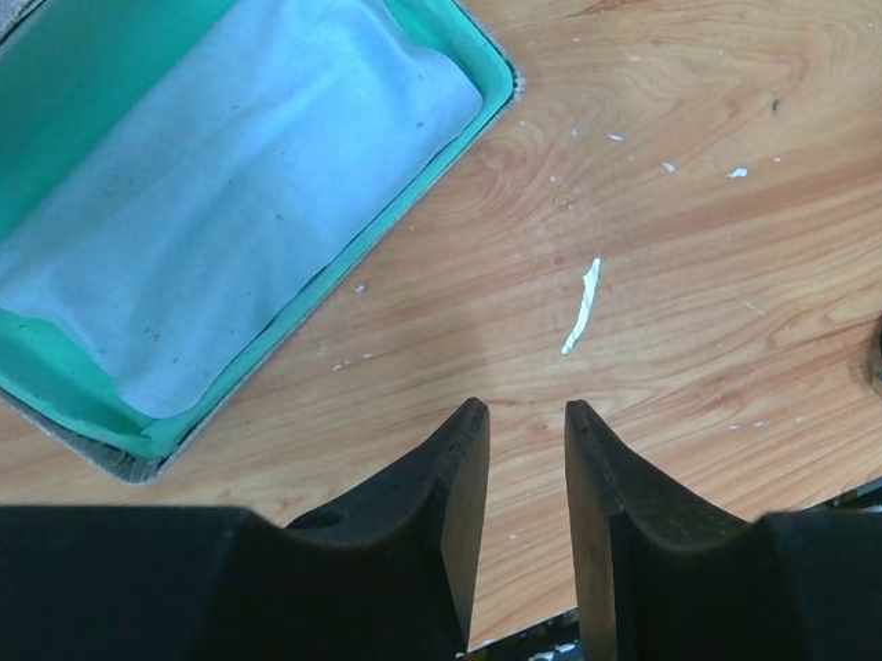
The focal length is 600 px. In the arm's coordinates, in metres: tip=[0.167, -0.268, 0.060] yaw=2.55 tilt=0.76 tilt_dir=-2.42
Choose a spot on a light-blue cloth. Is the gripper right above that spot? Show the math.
Light-blue cloth: at (306, 109)
Where the gripper would land: (489, 370)
Offset right in the picture ≈ -0.054 m
Offset up in the picture ≈ 0.079 m
Picture right, in the arm's axes = (cos(yaw), sin(yaw)) = (cos(2.55), sin(2.55)) = (-0.830, 0.558)
Picture up, in the arm's axes = (-sin(yaw), cos(yaw)) = (-0.558, -0.830)
Move = offset right × picture right + offset up × picture up = -0.054 × (-0.830, 0.558) + 0.079 × (-0.558, -0.830) = (0.001, -0.096) m
Target = tip + move = (0.167, -0.268) + (0.001, -0.096) = (0.168, -0.364) m
Distance to move = √(0.001² + (-0.096)²) = 0.096 m
Lined up (within 0.02 m)? 0.096 ≥ 0.02, so no
